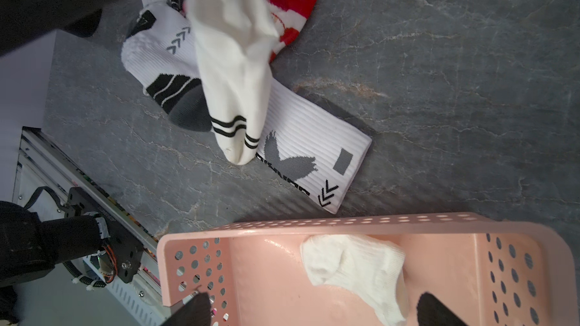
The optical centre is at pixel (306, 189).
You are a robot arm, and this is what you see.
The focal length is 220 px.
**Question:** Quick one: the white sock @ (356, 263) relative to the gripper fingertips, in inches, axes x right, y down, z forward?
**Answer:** (1.6, 0.6, 4.0)

